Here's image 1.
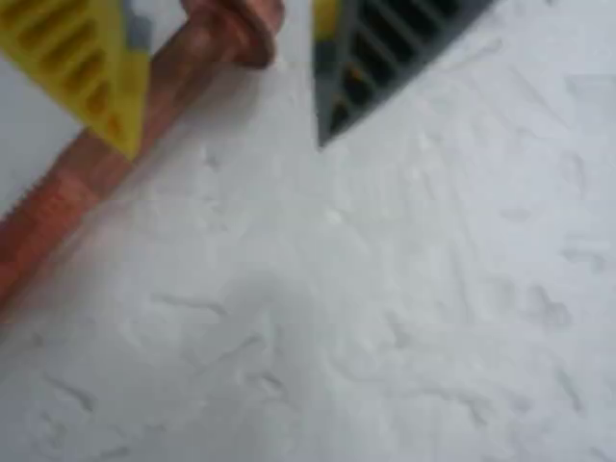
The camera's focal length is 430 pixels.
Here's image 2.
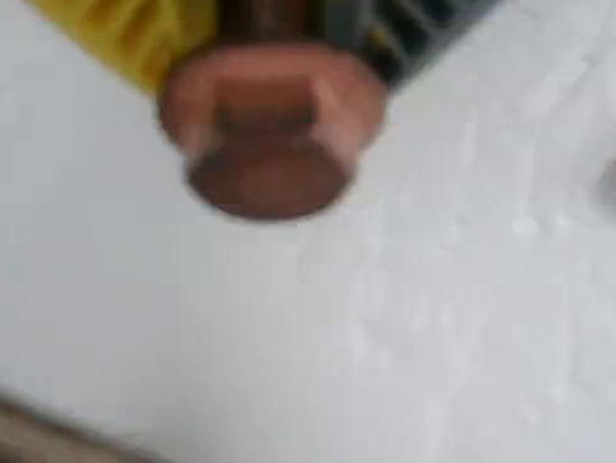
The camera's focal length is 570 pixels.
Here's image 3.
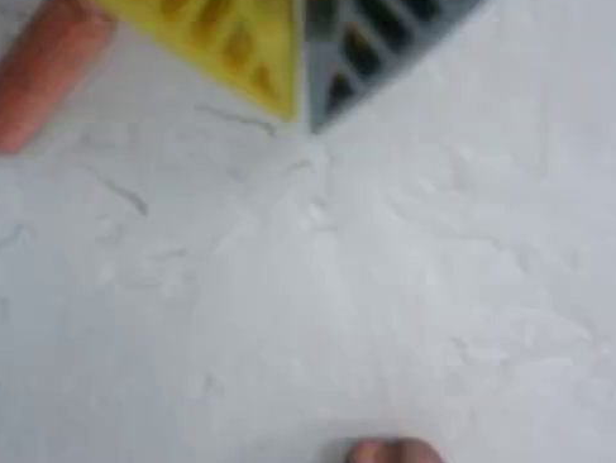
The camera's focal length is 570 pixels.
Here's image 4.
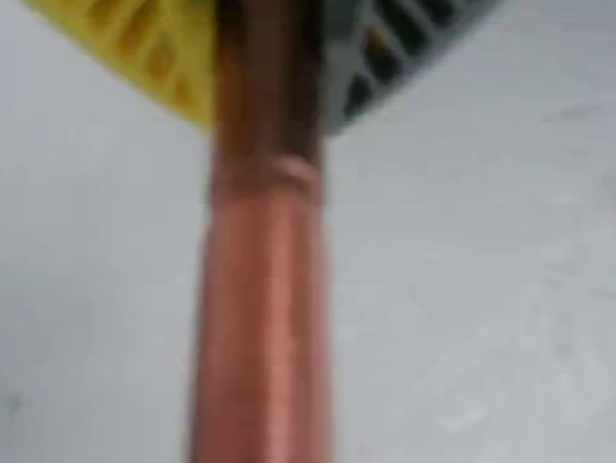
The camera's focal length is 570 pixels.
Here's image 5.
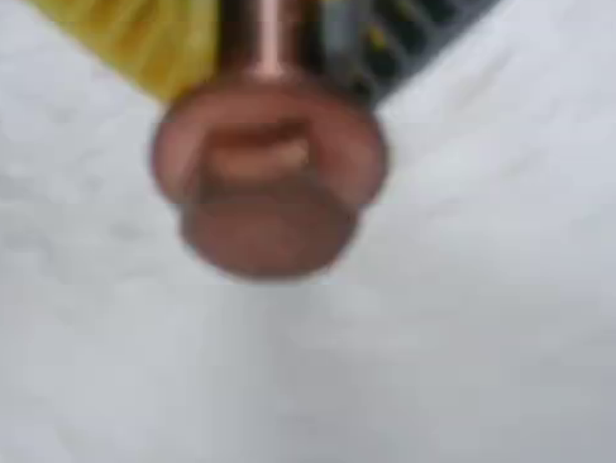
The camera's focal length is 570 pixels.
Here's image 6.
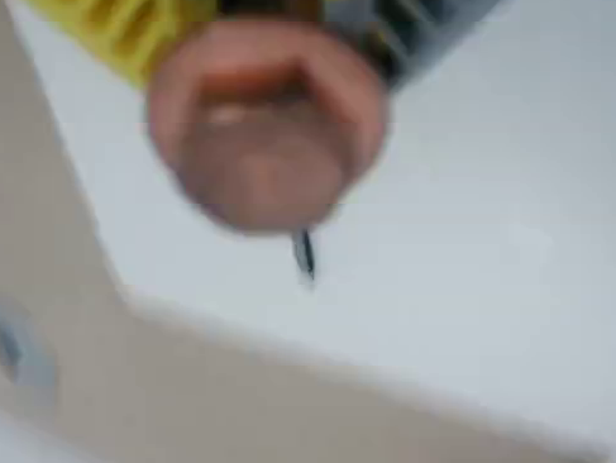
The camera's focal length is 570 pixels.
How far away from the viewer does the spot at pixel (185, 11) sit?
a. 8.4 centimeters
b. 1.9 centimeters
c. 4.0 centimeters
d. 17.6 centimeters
a
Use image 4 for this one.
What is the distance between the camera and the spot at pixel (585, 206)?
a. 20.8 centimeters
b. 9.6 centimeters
a
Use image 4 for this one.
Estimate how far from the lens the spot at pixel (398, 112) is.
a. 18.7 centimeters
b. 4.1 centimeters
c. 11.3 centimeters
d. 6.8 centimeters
a
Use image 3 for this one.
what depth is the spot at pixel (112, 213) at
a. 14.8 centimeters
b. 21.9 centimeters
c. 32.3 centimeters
a
